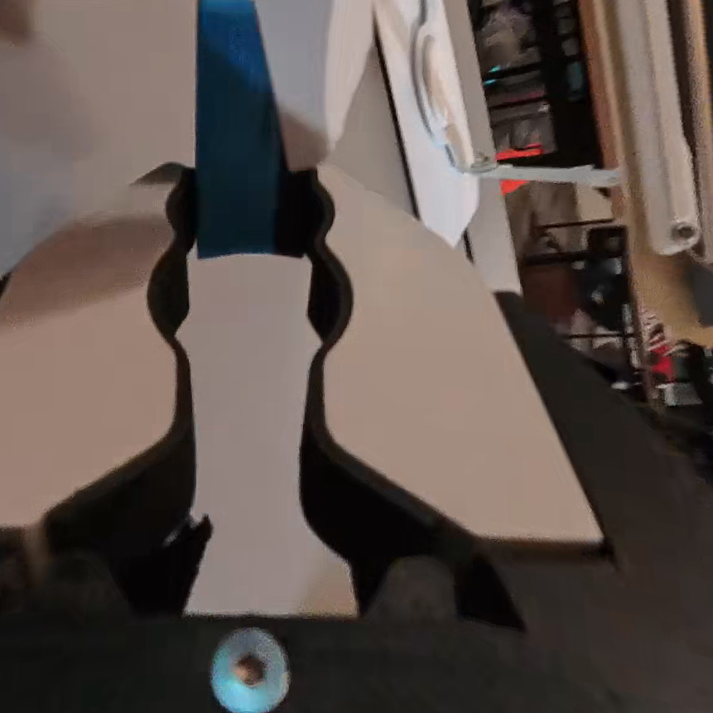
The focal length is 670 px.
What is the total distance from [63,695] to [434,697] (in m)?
0.027

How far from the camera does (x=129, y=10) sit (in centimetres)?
18.0

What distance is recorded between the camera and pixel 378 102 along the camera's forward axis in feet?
1.226

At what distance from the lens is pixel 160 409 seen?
0.077 meters

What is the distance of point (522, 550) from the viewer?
0.237ft

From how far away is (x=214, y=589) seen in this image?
0.226m

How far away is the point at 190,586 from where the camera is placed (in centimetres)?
21.1

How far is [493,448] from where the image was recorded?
8.0cm

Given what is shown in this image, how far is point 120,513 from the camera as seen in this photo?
0.071 meters

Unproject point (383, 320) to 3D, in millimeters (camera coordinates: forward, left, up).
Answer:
(93, -3, 6)

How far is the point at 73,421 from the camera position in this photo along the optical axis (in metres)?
0.074

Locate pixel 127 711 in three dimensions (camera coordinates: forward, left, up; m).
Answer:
(0.053, 0.017, -0.025)

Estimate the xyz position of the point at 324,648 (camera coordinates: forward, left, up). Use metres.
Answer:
(0.058, 0.003, -0.022)
